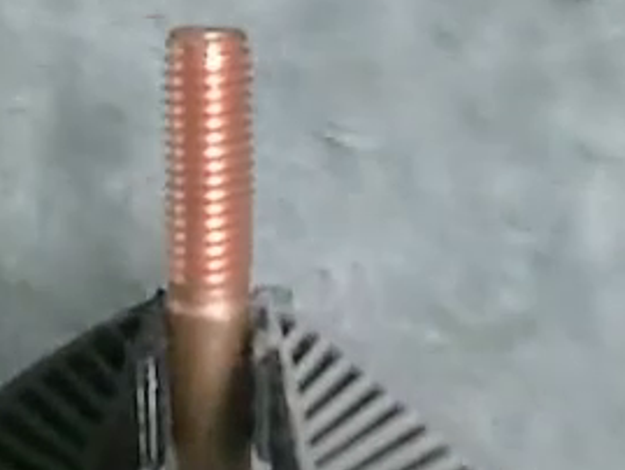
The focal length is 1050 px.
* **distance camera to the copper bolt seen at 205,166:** 4.4 inches
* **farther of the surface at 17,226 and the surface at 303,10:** The surface at 17,226
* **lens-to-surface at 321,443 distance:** 3.9 inches
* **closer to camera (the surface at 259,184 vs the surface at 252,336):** The surface at 252,336
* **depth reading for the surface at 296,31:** 6.5 inches
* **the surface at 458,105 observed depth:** 6.4 inches
